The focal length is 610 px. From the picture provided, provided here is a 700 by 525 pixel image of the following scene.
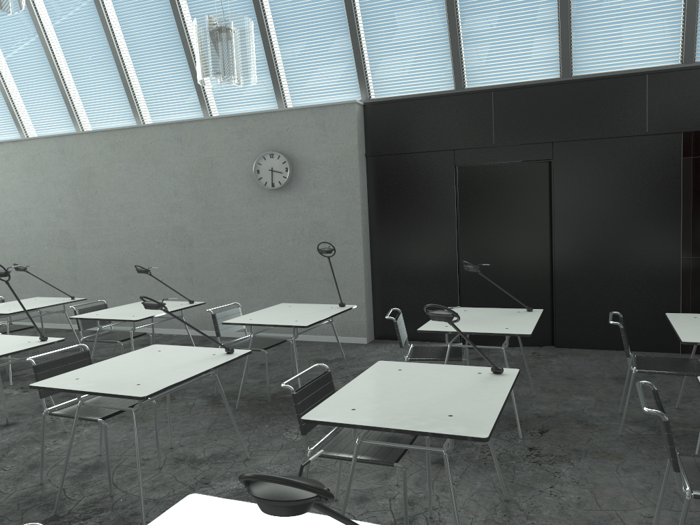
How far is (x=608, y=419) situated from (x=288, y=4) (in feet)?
16.1

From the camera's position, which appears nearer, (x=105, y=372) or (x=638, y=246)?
(x=105, y=372)

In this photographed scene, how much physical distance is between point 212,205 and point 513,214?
335 centimetres

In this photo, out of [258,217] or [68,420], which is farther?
[258,217]

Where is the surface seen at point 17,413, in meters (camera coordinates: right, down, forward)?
(-2.51, 1.14, 4.58)

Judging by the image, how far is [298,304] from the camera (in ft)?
16.7

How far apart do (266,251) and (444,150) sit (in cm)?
223

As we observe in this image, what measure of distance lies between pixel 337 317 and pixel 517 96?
9.45 feet

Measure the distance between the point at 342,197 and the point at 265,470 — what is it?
11.5 ft

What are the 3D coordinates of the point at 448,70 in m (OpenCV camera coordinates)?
(0.97, -1.89, 5.96)

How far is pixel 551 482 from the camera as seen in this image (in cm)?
311

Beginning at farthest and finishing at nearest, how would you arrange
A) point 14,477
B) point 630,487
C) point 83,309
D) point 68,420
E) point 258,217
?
1. point 258,217
2. point 83,309
3. point 68,420
4. point 14,477
5. point 630,487

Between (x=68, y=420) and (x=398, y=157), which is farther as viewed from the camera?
(x=398, y=157)

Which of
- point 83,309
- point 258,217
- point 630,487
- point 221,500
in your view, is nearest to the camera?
point 221,500

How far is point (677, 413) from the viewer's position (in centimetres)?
400

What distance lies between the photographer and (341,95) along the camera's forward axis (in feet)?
21.2

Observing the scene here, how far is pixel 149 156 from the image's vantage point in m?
7.24

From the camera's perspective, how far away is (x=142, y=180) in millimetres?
7306

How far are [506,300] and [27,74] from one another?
21.5ft

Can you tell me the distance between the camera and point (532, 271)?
5.92 meters

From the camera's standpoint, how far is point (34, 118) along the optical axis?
8063 millimetres

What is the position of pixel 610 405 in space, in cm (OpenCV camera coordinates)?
(181, 100, 421)

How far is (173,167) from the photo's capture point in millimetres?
7120
